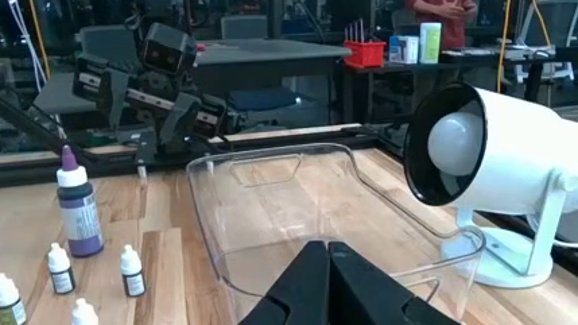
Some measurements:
Input: Suppose the white-capped bottle at pixel 58,258 gets flicked horizontally so it leaves the picture as soon as possible. Does it go right or left? Answer in JSON.
Output: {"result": "left"}
Input: Splitting the photo down the middle, which half would be wrong to throw away if the white-capped bottle at pixel 58,258 is needed, left or right? Answer in JSON.
Output: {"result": "left"}
